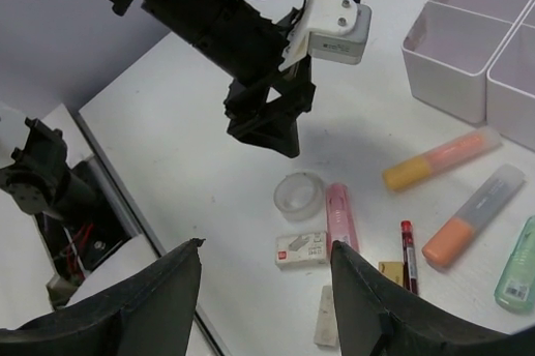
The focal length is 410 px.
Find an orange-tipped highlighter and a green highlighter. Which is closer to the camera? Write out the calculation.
Orange-tipped highlighter: at (444, 247), depth: about 34.9 cm
Green highlighter: at (517, 287), depth: about 31.5 cm
Depths: 31.5 < 34.9
Closer to the camera: green highlighter
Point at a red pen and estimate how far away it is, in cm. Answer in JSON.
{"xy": [408, 237], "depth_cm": 37.6}
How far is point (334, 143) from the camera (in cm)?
47.2
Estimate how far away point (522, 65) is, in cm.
36.9
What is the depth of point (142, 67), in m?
0.720
